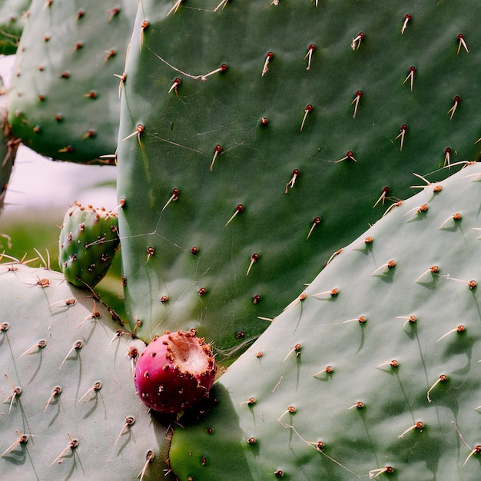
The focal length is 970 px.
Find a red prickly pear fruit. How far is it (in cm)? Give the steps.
Pixel: (175, 372)
Opposite edges: (145, 403), (204, 340)
Span in the image = √((204 − 145)² + (403 − 340)²) = 86 px
True span ≈ 5.3 cm
Distance from the camera = focal length × true span / span in the image = 970 × 5.3 / 86 = 59.8 cm
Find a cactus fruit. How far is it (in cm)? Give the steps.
Pixel: (87, 244)
Opposite edges: (81, 286), (93, 207)
Span in the image = √((93 − 81)² + (286 − 207)²) = 80 px
True span ≈ 5.5 cm
Distance from the camera = focal length × true span / span in the image = 970 × 5.5 / 80 = 66.7 cm
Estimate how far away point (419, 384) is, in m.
0.55
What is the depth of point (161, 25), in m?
0.62
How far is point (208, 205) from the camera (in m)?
0.64
